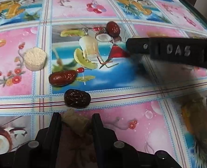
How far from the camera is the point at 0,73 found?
14.9cm

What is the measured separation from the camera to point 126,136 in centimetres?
13.9

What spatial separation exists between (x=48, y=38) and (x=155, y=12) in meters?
0.270

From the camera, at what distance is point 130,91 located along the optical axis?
0.558 feet

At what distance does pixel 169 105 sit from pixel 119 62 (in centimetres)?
8.8

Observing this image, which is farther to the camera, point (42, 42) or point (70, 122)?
point (42, 42)

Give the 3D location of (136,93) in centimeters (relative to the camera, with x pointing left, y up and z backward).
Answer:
(-4.0, -1.2, -17.0)

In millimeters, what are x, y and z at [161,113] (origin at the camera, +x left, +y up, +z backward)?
(-70, -34, -162)

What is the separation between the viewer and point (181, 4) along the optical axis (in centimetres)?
43.8

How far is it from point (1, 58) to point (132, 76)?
0.589 feet

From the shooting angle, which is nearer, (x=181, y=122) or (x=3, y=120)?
(x=3, y=120)

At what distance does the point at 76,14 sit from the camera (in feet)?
0.800

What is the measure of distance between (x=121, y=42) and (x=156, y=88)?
87 millimetres

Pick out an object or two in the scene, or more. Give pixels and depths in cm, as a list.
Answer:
- small tan chunk (77, 123): 12.9 cm
- dark wrinkled date (77, 98): 13.7 cm
- reddish-brown date (63, 77): 14.9 cm
- pale round cake (35, 59): 15.4 cm

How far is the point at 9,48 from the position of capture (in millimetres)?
173

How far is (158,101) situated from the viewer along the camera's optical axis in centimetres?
17.0

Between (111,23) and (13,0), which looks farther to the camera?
(13,0)

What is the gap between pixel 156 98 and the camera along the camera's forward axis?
6.79 inches
